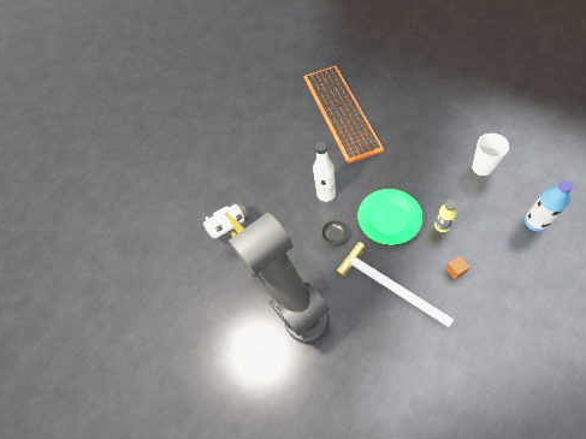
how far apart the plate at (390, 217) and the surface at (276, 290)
About 1.6 ft apart.
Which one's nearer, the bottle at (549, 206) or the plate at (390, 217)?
That would be the bottle.
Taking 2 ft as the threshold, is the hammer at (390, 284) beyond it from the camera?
Yes
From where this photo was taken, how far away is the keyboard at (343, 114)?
4.6 ft.
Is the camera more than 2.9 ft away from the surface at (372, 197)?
Yes
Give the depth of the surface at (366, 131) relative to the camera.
The surface at (366, 131) sits about 4.5 ft away.
